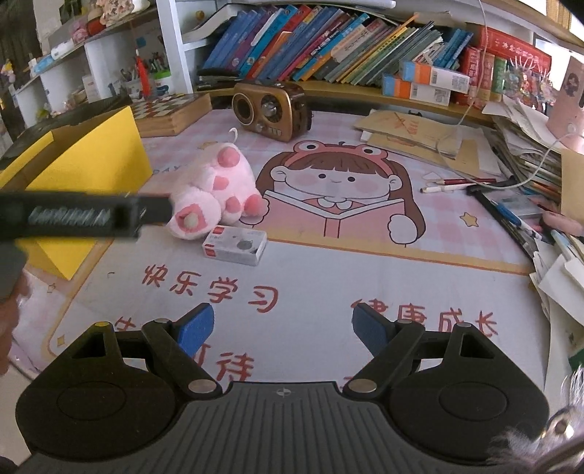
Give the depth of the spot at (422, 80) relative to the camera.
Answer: 40.0 cm
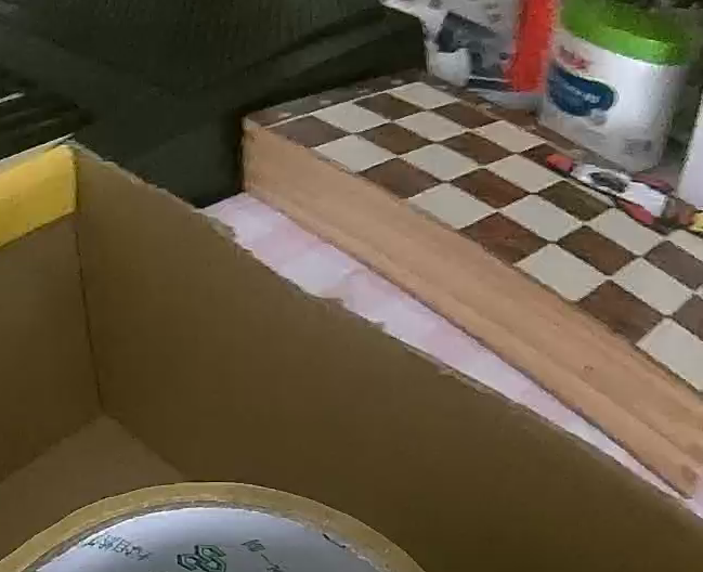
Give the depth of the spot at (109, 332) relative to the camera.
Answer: 26.0 cm
